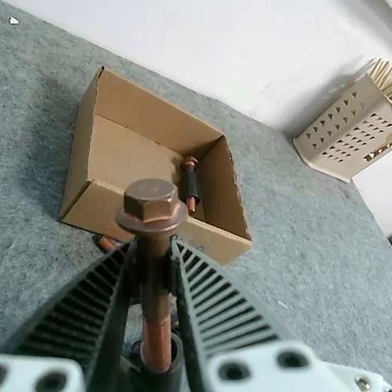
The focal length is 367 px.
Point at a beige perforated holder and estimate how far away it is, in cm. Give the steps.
Position in the image: (362, 122)
Edges: (318, 170), (391, 102)
Size in pixels = sqrt((391 - 318)**2 + (170 - 102)**2) = 100 px
Actual size ~ 15.5 cm
Distance from the camera = focal length * actual size / size in pixels = 367 * 15.5 / 100 = 56.9 cm
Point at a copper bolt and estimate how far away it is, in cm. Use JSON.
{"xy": [152, 246], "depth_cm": 11.7}
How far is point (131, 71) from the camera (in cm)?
48.7
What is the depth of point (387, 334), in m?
0.461
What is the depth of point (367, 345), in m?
0.422
